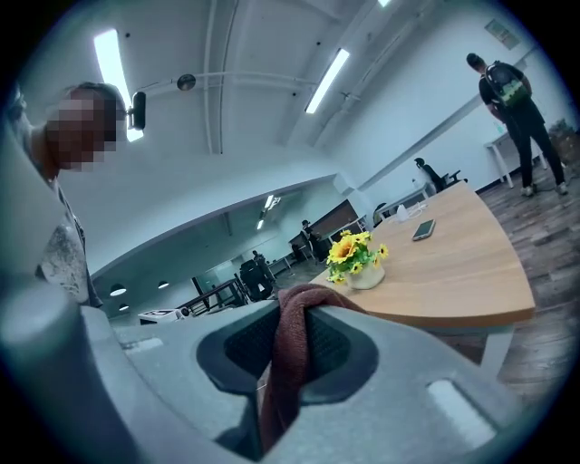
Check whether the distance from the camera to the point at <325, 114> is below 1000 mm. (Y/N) N
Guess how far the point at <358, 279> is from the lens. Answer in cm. roughly 38.1 cm
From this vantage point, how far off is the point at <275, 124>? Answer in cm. roughly 246.8 cm
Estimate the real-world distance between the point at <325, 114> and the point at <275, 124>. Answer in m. roughly 1.278 m
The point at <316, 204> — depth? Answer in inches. roughly 195.3 in
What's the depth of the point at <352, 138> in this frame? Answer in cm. roughly 279.0 cm
